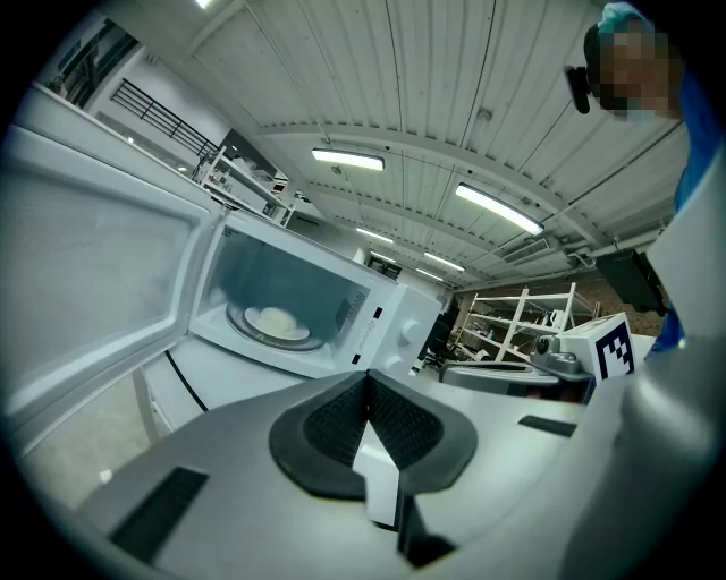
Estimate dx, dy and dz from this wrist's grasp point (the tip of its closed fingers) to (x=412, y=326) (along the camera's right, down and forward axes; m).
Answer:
(0.077, 0.017, 0.185)

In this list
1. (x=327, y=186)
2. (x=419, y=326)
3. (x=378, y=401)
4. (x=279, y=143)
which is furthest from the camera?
(x=327, y=186)

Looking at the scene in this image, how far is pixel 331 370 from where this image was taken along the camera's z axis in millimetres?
315

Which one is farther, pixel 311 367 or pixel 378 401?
pixel 311 367

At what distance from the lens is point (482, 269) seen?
415.1cm

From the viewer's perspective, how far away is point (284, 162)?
3029mm

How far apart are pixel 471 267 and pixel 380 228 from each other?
2751 mm

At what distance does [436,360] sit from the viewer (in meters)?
3.243

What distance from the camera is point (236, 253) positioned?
1.097ft

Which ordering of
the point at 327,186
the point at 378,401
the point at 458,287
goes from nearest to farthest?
the point at 378,401
the point at 327,186
the point at 458,287

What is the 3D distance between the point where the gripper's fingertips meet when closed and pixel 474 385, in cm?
8.8

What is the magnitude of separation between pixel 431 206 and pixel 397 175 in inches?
37.17

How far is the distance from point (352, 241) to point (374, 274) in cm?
420.0

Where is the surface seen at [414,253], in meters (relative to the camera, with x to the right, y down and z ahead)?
(1.316, -0.911, 4.363)

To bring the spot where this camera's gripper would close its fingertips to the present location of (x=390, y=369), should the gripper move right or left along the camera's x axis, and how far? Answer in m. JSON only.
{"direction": "right", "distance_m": 0.041}

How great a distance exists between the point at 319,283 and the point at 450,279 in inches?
180.21

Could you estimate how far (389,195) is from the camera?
3.276 metres

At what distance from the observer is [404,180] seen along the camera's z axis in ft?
8.523

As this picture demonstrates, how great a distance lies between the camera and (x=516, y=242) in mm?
2524

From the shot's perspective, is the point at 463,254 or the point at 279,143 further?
the point at 463,254

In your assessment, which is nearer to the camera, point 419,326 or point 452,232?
point 419,326

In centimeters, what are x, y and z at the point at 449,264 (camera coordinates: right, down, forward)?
(224.7, -61.0, 422.0)

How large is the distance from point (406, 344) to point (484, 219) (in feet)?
10.754

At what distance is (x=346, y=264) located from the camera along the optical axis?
29.1cm

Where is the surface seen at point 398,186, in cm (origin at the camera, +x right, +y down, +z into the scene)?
(62.1, -186.1, 282.9)

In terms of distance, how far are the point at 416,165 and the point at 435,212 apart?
123.7 centimetres

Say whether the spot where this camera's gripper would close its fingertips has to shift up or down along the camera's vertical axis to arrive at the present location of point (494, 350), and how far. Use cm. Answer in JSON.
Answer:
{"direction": "down", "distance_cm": 126.8}
